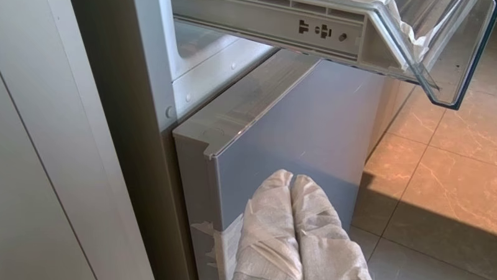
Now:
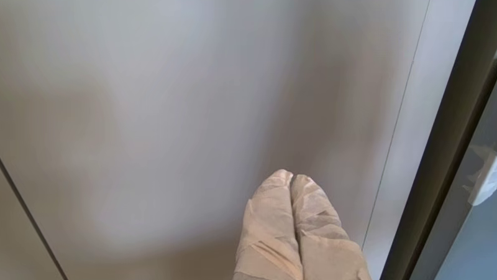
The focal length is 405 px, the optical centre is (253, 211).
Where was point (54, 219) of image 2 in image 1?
out of view
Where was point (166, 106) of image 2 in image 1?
out of view
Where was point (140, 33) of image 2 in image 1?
out of view
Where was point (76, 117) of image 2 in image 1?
out of view
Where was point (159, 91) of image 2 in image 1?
out of view
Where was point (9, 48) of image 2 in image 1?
out of view
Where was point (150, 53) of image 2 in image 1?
out of view
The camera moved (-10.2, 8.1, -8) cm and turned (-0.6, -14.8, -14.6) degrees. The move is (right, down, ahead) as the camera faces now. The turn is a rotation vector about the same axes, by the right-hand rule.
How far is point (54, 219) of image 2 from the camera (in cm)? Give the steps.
Same point in image 1: out of view, so can't triangulate
Depth ≈ 41.4 cm
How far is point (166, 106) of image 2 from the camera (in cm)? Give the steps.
Same point in image 1: out of view, so can't triangulate
Depth ≈ 37.8 cm
